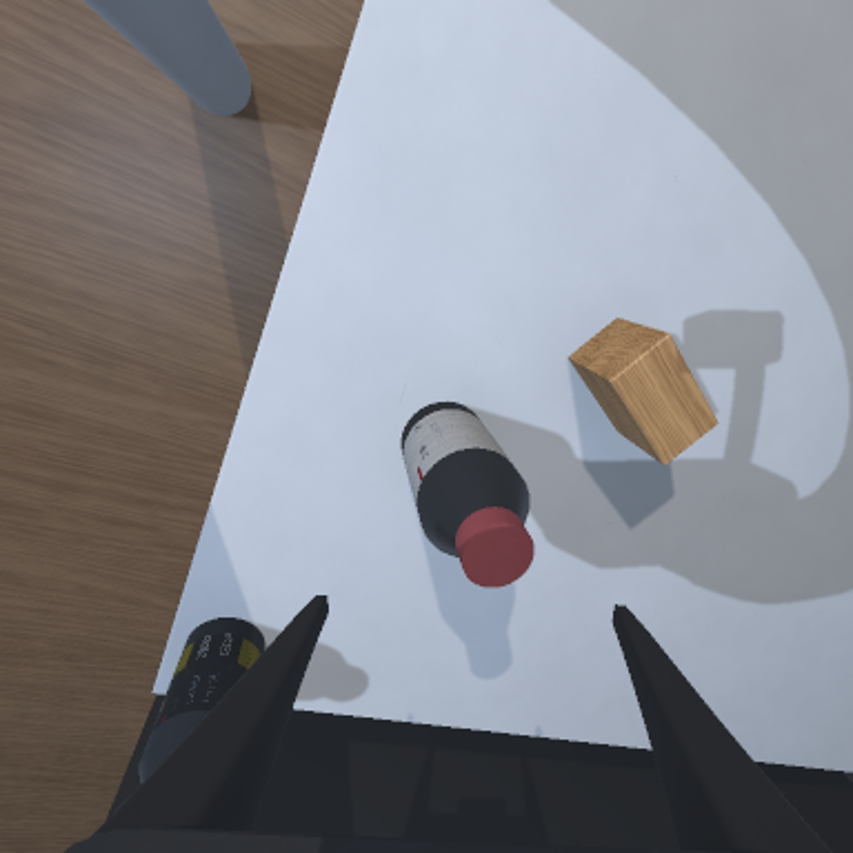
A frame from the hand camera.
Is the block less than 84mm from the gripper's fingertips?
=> no
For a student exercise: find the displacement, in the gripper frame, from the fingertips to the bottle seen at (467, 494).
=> left by 2mm, up by 2mm and forward by 69mm
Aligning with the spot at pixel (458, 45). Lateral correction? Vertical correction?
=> left by 9mm and up by 190mm
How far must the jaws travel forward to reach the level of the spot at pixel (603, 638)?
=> 201mm
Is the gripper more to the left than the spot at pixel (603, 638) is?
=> yes
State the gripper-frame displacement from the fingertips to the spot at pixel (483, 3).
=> right by 2mm, up by 207mm and forward by 168mm
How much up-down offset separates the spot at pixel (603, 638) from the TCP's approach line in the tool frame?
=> down by 193mm
